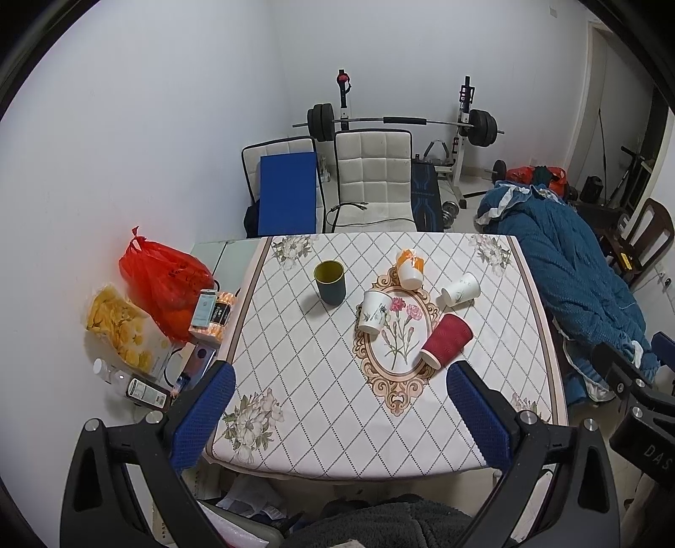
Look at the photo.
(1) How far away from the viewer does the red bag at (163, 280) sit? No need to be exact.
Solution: about 58cm
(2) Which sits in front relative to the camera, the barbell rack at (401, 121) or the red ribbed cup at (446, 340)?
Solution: the red ribbed cup
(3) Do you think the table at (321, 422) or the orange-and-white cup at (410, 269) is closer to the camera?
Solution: the table
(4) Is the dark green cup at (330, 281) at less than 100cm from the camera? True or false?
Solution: true
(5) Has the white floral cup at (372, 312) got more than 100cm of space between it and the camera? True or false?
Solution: false
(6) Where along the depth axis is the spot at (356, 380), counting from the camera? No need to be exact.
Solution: about 55cm
